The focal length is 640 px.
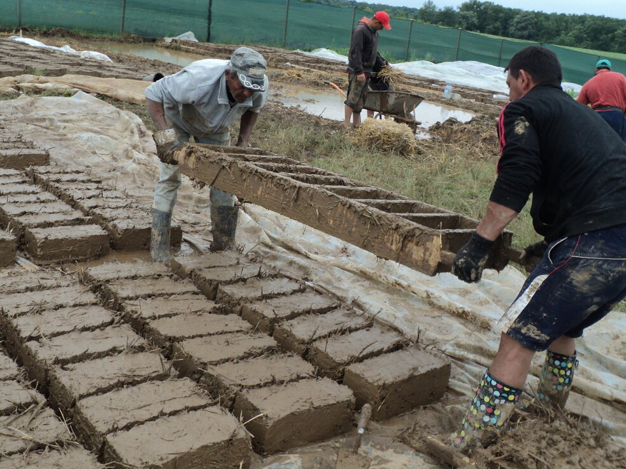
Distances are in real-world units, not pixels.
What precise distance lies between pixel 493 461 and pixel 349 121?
28.6 ft

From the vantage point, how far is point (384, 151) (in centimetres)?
940

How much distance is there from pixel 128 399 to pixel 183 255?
73.5 inches

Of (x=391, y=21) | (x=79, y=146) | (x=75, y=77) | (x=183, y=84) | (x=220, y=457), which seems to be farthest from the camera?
(x=391, y=21)

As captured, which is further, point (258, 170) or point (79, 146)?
point (79, 146)

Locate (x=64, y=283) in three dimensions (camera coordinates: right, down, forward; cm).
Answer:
(-154, 30, 392)

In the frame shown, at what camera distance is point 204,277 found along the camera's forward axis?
427cm

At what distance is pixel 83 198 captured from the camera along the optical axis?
18.3ft

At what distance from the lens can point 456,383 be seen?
3.95 meters

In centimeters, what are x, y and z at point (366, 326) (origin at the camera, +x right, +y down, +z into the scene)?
(33, 57, 400)

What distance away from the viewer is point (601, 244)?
285 cm

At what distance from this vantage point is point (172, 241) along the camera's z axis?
5398mm

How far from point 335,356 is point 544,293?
3.96 ft

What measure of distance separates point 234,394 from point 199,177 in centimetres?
165

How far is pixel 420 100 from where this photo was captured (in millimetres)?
10589

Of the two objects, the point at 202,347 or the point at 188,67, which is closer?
the point at 202,347

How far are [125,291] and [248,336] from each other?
0.85 m

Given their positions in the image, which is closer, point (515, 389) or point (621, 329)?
point (515, 389)

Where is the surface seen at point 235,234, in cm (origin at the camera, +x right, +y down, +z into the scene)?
(-68, 0, 556)

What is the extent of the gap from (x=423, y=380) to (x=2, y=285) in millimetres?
2521

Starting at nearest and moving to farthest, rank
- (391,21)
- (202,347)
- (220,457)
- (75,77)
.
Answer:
(220,457) → (202,347) → (75,77) → (391,21)

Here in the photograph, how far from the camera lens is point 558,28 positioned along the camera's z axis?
41.4 metres

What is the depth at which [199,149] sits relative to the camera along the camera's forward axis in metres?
4.27
